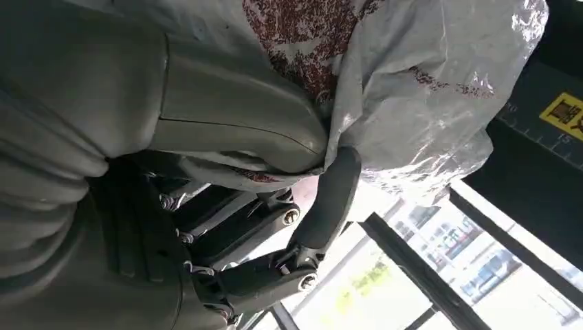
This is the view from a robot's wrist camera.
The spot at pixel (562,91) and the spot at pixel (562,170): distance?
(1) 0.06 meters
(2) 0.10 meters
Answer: (1) 0.06 meters
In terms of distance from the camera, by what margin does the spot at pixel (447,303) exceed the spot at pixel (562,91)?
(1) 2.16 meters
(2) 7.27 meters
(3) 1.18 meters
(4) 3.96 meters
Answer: (1) 2.16 meters
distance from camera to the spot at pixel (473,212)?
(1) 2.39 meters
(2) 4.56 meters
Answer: (1) 2.39 meters
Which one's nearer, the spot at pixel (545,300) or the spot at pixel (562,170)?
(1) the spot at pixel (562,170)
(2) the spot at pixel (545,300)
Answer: (1) the spot at pixel (562,170)
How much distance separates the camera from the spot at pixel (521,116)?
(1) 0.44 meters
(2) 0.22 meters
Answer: (2) 0.22 meters
